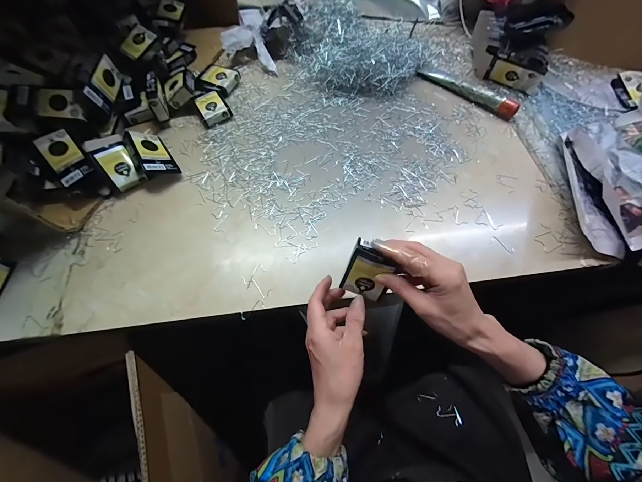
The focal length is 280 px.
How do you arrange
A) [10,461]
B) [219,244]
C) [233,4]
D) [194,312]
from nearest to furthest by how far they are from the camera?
[194,312], [219,244], [10,461], [233,4]

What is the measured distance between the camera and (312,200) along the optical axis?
459mm

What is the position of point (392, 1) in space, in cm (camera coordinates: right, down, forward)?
(16.7, -56.0, 65.5)

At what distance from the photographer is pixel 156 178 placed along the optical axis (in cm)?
47.5

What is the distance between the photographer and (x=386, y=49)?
512 millimetres

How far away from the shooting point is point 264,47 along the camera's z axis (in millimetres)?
577

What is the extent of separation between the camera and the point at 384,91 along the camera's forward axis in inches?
21.97

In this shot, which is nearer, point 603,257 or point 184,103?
point 603,257

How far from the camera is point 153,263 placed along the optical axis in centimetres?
41.5

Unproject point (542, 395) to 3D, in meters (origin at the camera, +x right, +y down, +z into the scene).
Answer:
(0.218, 0.152, 0.275)

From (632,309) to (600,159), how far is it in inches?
14.70

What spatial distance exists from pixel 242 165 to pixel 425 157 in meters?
0.323

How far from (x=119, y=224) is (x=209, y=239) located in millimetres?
150

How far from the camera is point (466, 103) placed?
1.792 feet

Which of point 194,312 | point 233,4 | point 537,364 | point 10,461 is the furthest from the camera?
point 233,4

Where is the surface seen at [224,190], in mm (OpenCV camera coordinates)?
(-162, -85, 470)

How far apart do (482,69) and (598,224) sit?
0.368 m

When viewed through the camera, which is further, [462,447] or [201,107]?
[201,107]

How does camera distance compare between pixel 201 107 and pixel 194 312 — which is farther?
pixel 201 107

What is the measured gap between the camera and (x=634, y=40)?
21.97 inches

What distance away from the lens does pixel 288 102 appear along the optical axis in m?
0.562

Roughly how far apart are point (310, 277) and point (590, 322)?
0.696 m

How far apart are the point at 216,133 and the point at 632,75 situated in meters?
0.832
